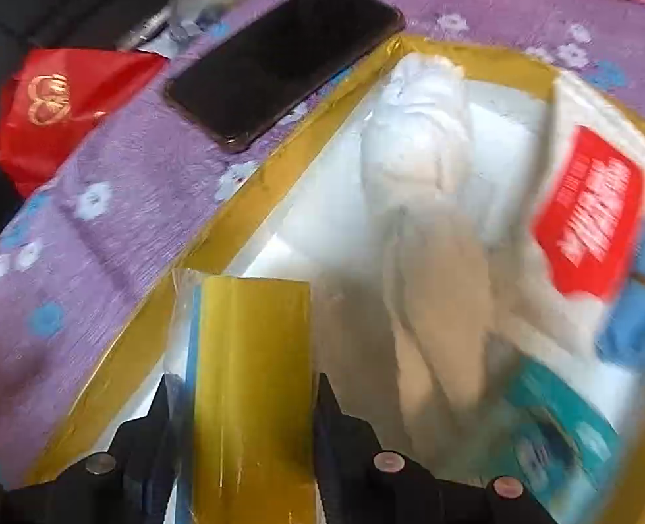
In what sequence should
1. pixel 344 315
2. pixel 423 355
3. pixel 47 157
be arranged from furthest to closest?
pixel 47 157
pixel 344 315
pixel 423 355

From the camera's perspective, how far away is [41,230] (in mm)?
207

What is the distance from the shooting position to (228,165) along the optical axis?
213 millimetres

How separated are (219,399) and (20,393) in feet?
0.526

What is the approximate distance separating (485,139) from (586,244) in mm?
91

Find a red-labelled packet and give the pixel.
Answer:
(595, 211)

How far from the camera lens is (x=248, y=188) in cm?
15.9

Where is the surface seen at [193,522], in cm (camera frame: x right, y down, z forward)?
(-3.0, 6.7, 8.5)

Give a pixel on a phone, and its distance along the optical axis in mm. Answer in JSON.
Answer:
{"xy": [286, 60], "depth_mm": 227}

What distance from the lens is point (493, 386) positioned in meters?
0.133

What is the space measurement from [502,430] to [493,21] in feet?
0.854

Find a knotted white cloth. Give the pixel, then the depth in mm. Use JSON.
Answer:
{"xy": [424, 205], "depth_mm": 137}

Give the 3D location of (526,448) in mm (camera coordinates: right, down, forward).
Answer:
(75, 63, 119)

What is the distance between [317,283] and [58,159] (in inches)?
27.66

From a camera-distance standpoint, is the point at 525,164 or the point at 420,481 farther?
the point at 525,164

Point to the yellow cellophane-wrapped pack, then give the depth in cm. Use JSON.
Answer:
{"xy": [256, 403], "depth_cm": 10.1}

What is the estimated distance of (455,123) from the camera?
139mm

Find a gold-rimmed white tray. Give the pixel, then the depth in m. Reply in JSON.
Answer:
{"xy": [306, 129], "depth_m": 0.170}

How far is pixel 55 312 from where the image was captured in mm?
188

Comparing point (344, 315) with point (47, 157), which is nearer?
point (344, 315)

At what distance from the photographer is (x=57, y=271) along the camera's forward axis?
0.196m

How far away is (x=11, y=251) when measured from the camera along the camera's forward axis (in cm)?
20.6
